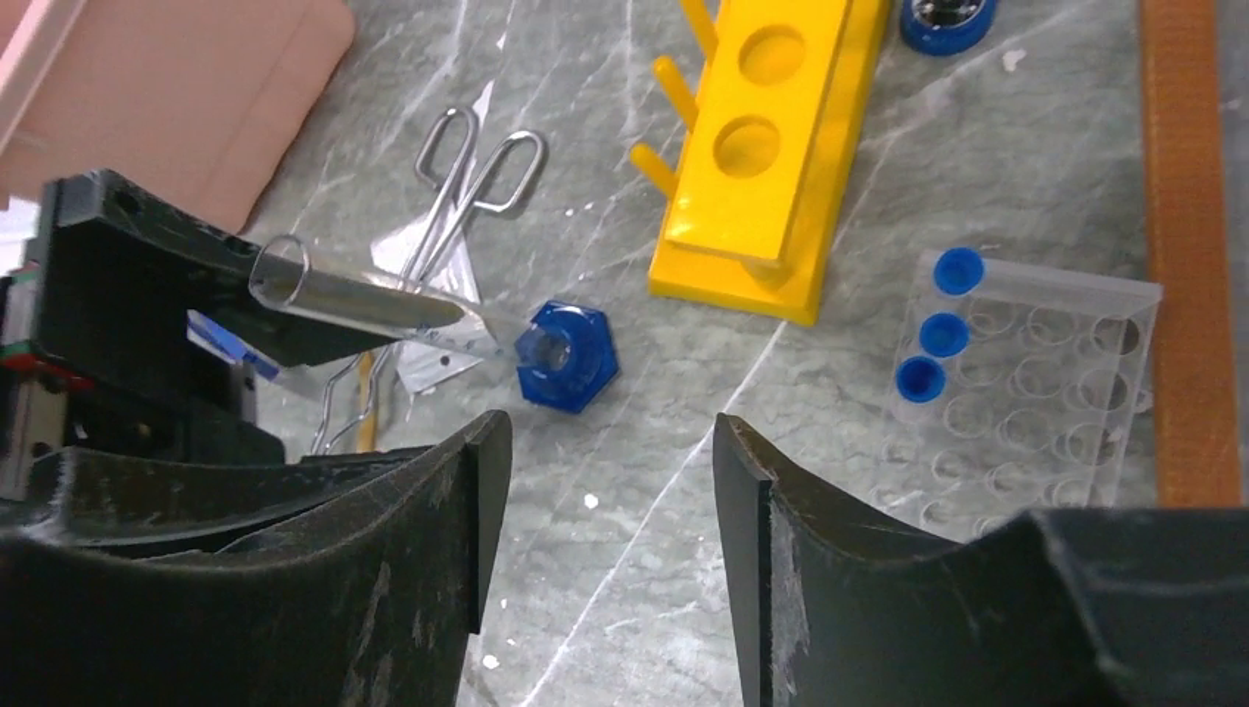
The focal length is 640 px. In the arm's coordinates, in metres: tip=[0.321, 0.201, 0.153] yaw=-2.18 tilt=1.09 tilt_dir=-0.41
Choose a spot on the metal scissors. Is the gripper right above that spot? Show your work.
Metal scissors: at (423, 264)
Going straight down, the gripper lands at: (738, 449)
Error right in the picture ≈ -0.172 m
Error up in the picture ≈ 0.101 m
Picture right, in the arm's axes = (cos(yaw), sin(yaw)) = (cos(-2.18), sin(-2.18)) = (-0.572, -0.820)
Picture up, in the arm's axes = (-sin(yaw), cos(yaw)) = (0.820, -0.572)
Move = error right * picture right + error up * picture up = -0.172 * (-0.572, -0.820) + 0.101 * (0.820, -0.572) = (0.181, 0.083) m
New position = tip + move = (0.321, 0.201) + (0.181, 0.083) = (0.502, 0.284) m
Length of the move = sqrt(0.181^2 + 0.083^2) = 0.199 m
Lined up (within 0.02 m)? 0.199 >= 0.02, so no
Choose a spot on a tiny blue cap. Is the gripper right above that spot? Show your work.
Tiny blue cap: at (961, 264)
Going straight down, the gripper lands at: (738, 449)
Error right in the picture ≈ 0.084 m
Error up in the picture ≈ 0.049 m
Picture right, in the arm's axes = (cos(yaw), sin(yaw)) = (cos(-2.18), sin(-2.18)) = (-0.572, -0.820)
Picture up, in the arm's axes = (-sin(yaw), cos(yaw)) = (0.820, -0.572)
Move = error right * picture right + error up * picture up = 0.084 * (-0.572, -0.820) + 0.049 * (0.820, -0.572) = (-0.008, -0.097) m
New position = tip + move = (0.321, 0.201) + (-0.008, -0.097) = (0.313, 0.104) m
Length of the move = sqrt((-0.008)^2 + (-0.097)^2) = 0.097 m
Lined up (within 0.02 m)? 0.097 >= 0.02, so no
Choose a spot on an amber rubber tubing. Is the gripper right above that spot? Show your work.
Amber rubber tubing: at (1195, 361)
Going straight down, the gripper lands at: (738, 449)
Error right in the picture ≈ 0.159 m
Error up in the picture ≈ 0.027 m
Picture right, in the arm's axes = (cos(yaw), sin(yaw)) = (cos(-2.18), sin(-2.18)) = (-0.572, -0.820)
Picture up, in the arm's axes = (-sin(yaw), cos(yaw)) = (0.820, -0.572)
Move = error right * picture right + error up * picture up = 0.159 * (-0.572, -0.820) + 0.027 * (0.820, -0.572) = (-0.069, -0.146) m
New position = tip + move = (0.321, 0.201) + (-0.069, -0.146) = (0.252, 0.055) m
Length of the move = sqrt((-0.069)^2 + (-0.146)^2) = 0.161 m
Lined up (within 0.02 m)? 0.161 >= 0.02, so no
